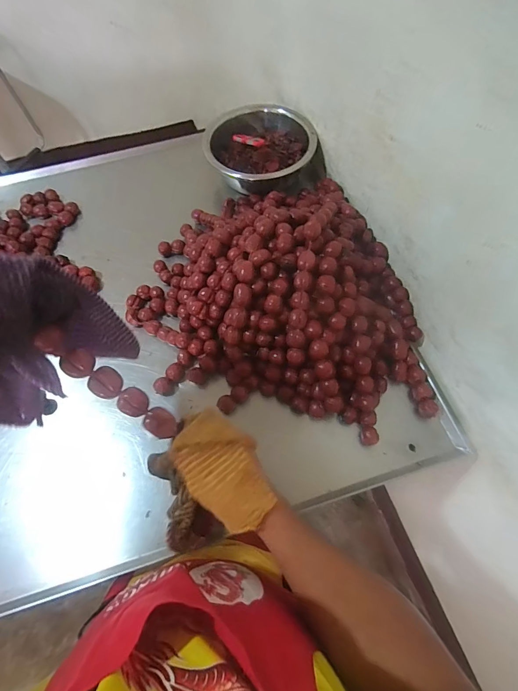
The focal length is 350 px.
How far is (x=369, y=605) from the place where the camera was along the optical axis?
363 millimetres

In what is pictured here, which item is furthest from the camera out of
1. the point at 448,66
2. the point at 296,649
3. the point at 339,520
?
the point at 339,520

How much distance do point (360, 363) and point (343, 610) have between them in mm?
400

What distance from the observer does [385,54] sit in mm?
602

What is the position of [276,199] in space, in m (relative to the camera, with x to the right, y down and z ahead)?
(0.041, -0.346, 0.831)

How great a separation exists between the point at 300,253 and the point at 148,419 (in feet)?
1.374

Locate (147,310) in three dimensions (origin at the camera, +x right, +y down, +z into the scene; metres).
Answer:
(-0.257, -0.081, 0.809)

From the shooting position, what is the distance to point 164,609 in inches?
13.65

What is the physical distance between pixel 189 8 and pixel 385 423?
2.303 meters

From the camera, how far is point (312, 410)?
69.5 centimetres

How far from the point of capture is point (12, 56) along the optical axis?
5.901ft

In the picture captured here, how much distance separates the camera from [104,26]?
1889 mm

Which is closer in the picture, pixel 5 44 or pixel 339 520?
pixel 339 520

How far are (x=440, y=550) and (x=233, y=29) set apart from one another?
96.73 inches

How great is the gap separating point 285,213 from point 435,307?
35.3cm

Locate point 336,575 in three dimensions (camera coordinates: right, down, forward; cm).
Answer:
(8.4, 25.1, 38.2)

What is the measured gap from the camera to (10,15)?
1753 millimetres

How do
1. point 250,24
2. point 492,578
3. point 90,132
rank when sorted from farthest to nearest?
point 90,132 > point 250,24 > point 492,578

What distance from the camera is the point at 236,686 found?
258 millimetres

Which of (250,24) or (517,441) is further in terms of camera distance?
(250,24)

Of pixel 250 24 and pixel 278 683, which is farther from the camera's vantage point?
pixel 250 24

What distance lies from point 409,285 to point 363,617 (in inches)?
23.49

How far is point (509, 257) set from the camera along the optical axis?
0.493m
